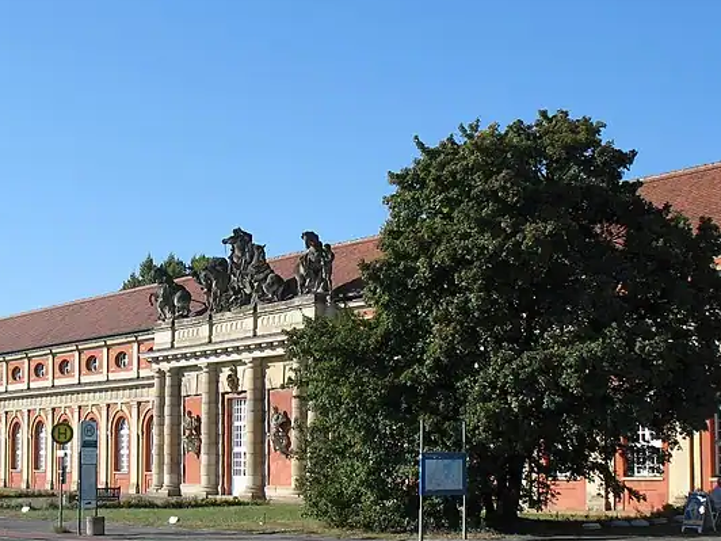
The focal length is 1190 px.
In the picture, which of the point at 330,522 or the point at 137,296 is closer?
the point at 330,522

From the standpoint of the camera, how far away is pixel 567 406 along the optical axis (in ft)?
92.6

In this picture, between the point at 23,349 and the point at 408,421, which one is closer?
the point at 408,421

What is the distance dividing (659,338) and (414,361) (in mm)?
6158

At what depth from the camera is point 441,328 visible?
2943 centimetres

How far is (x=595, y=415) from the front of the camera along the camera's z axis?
27884 millimetres

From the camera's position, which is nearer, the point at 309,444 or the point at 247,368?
the point at 309,444

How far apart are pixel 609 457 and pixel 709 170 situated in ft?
56.0

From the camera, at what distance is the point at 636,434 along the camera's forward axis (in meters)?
29.3

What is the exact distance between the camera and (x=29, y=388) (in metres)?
77.1

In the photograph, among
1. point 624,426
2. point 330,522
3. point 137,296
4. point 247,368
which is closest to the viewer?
point 624,426

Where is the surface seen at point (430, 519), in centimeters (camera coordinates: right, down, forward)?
(186, 662, 3127)

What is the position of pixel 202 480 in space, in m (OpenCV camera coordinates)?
(-7.70, 10.25, 57.25)

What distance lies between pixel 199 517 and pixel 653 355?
62.2 ft

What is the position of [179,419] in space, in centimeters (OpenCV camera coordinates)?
(-924, 760, 6004)

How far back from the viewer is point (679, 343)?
29201 millimetres

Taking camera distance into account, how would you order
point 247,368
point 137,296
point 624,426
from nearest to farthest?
1. point 624,426
2. point 247,368
3. point 137,296

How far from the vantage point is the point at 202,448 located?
2258 inches

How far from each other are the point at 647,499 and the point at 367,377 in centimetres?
1397

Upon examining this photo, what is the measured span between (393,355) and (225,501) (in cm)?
2402

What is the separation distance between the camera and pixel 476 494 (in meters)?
31.2

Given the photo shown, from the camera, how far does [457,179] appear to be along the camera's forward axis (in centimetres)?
3083

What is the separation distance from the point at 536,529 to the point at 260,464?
81.6ft
